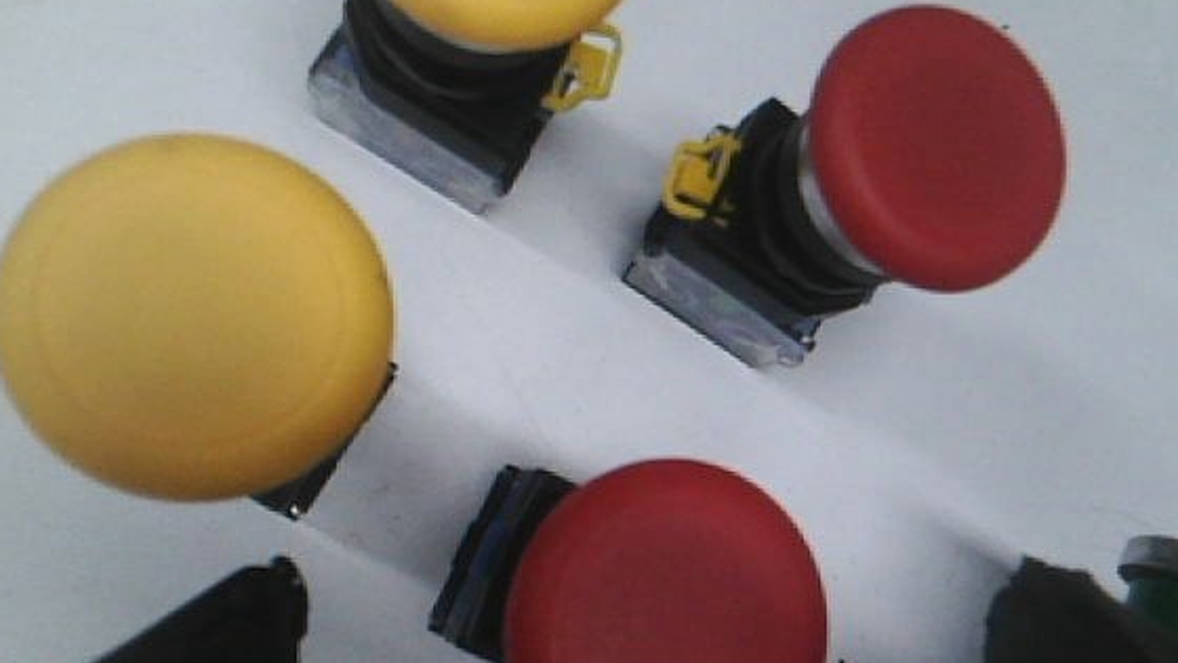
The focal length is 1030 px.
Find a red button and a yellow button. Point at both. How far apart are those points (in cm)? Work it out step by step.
Red button: pixel (667, 594), depth: about 12.1 cm
Yellow button: pixel (196, 310), depth: about 10.7 cm
Gap across the image: about 5.8 cm
Depth gap = 12.1 - 10.7 = 1.4 cm
Straight-line distance = sqrt(gap across the image^2 + depth gap^2) = sqrt(5.8^2 + 1.4^2) = 6.0 cm
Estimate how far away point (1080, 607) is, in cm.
10.2
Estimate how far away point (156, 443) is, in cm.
10.4
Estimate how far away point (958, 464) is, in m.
0.22
